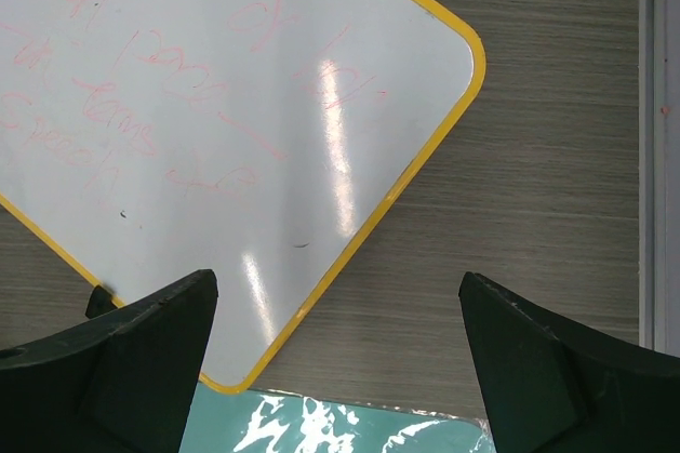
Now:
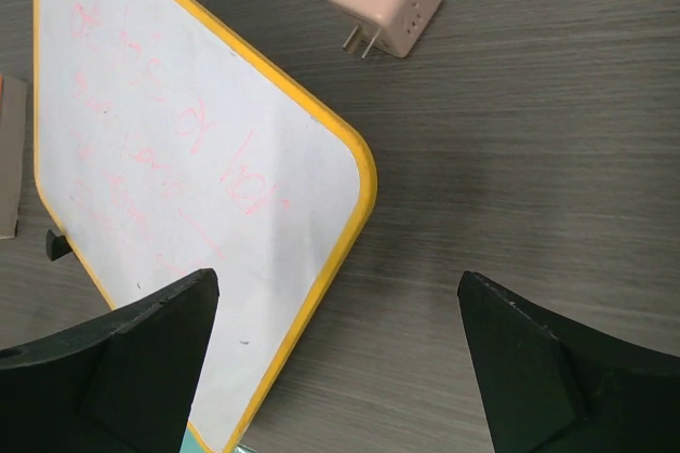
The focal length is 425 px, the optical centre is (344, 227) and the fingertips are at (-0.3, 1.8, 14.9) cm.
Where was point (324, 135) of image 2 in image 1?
[439, 29]
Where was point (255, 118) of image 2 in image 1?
[355, 12]
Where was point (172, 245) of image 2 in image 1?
[198, 157]
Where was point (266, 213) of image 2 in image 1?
[355, 106]
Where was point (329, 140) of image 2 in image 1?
[443, 33]
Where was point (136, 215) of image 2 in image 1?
[136, 127]
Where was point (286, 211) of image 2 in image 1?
[382, 102]
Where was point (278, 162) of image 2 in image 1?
[378, 55]
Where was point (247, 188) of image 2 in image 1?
[331, 83]
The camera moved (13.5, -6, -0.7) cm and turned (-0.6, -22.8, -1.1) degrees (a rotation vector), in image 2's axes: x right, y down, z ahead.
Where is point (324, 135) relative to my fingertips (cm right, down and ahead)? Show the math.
Match in image 1: (439, 29)
Lens distortion: small
Corrected for the turn = (439, 29) rotated by (0.6, 22.8, 1.1) degrees = (652, -13)
Disparity in x = 652 − 324 = 328 px
Pixels from centre = 652 − 344 = 308 px
Depth = (focal length × move right − pixels from centre × move ahead) ÷ disparity = (425 × 13.5 − 308 × (-0.7)) ÷ 328 = (5737.5 − (-215.6)) ÷ 328 = 5953.1 ÷ 328 = 18.1 cm
Right of the camera = (x − centre x) × depth ÷ focal length = (324 − 344) × 18.1 ÷ 425 = -0.9 cm
Down from the camera = (y − centre y) × depth ÷ focal length = (135 − 227) × 18.1 ÷ 425 = -3.9 cm
Offset = (right, down, depth) − fingertips = (-0.9, -3.9, 18.1) − (-0.3, 1.8, 14.9) = (-0.6, -5.7, 3.2) cm
If I closed now, would that point be between the fingertips? no
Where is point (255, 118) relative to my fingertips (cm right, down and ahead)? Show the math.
Match in image 1: (355, 12)
Lens distortion: small
Corrected for the turn = (355, 12) rotated by (0.6, 22.8, 1.1) degrees = (541, -13)
Disparity in x = 541 − 255 = 286 px
Pixels from centre = 541 − 344 = 197 px
Depth = (focal length × move right − pixels from centre × move ahead) ÷ disparity = (425 × 13.5 − 197 × (-0.7)) ÷ 286 = (5737.5 − (-137.9)) ÷ 286 = 5875.4 ÷ 286 = 20.5 cm
Right of the camera = (x − centre x) × depth ÷ focal length = (255 − 344) × 20.5 ÷ 425 = -4.3 cm
Down from the camera = (y − centre y) × depth ÷ focal length = (118 − 227) × 20.5 ÷ 425 = -5.3 cm
Offset = (right, down, depth) − fingertips = (-4.3, -5.3, 20.5) − (-0.3, 1.8, 14.9) = (-4.0, -7.1, 5.6) cm
If I closed now, would that point be between the fingertips? no
